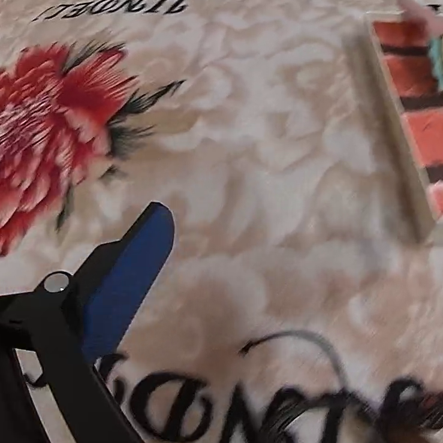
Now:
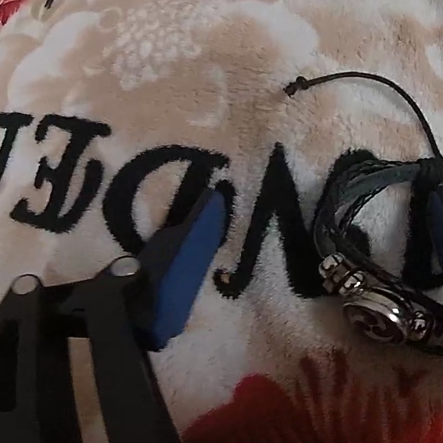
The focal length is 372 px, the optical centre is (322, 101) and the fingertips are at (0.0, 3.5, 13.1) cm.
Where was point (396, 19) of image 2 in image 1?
[328, 277]
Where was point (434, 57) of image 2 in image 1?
[356, 308]
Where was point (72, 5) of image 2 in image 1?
[77, 234]
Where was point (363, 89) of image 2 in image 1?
[297, 339]
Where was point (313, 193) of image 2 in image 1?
[260, 415]
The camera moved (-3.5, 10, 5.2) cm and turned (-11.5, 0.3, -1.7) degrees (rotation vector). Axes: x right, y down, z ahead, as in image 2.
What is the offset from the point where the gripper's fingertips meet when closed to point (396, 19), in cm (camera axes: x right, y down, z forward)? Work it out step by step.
Same point in image 1: (328, 277)
Lens distortion: too large to triangulate
Estimated depth ≈ 17.3 cm
Right of the camera = (x - centre x) × depth / focal length = (396 - 322) × 17.3 / 372 = 3.4 cm
Down from the camera = (y - centre y) × depth / focal length = (19 - 101) × 17.3 / 372 = -3.8 cm
From the fingertips = (right, down, depth) - fingertips = (3.4, -3.8, 17.3) - (0.0, 3.5, 13.1) = (3.4, -7.3, 4.2) cm
Would closing now pinch that exact spot? no
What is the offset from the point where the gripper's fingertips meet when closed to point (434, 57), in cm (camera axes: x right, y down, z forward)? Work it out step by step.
Same point in image 1: (356, 308)
Lens distortion: too large to triangulate
Estimated depth ≈ 16.1 cm
Right of the camera ≈ 5.0 cm
Down from the camera ≈ -2.0 cm
From the fingertips = (right, down, depth) - fingertips = (5.0, -2.0, 16.1) - (0.0, 3.5, 13.1) = (5.0, -5.5, 3.0) cm
Would closing now pinch that exact spot? no
